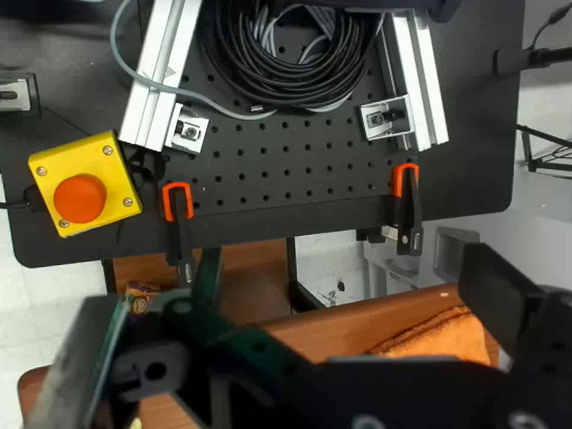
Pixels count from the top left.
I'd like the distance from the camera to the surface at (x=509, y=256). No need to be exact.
about 82 centimetres
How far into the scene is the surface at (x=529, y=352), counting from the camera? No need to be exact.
about 9 centimetres
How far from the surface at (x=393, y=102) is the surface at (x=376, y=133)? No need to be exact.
about 4 centimetres
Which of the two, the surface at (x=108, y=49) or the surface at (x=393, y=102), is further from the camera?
the surface at (x=393, y=102)
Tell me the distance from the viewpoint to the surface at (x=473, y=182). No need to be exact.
about 58 centimetres
